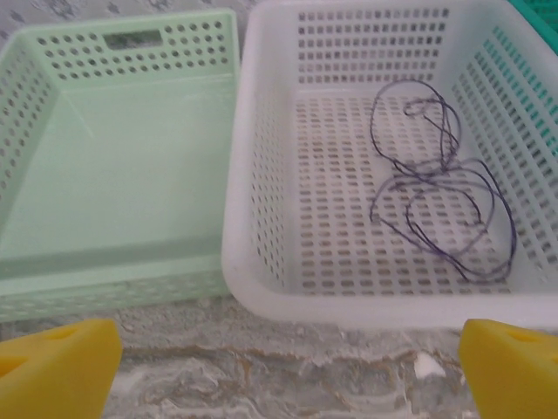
**What move in the gripper's own frame would carry the fingertips to the light green basket located at (x=117, y=108) in mm? Answer in a sentence.**
Shift 213 mm to the left, 3 mm up and 366 mm forward.

**Estimate how far the white basket located at (x=307, y=257) sits to the left or right of the gripper tips. Use mm. Tell me briefly.**
Around 17 mm to the right.

**Robot, how far forward along the tool axis is the white basket located at (x=307, y=257) from your fingertips in mm? Tell me briefly.**
181 mm ahead.

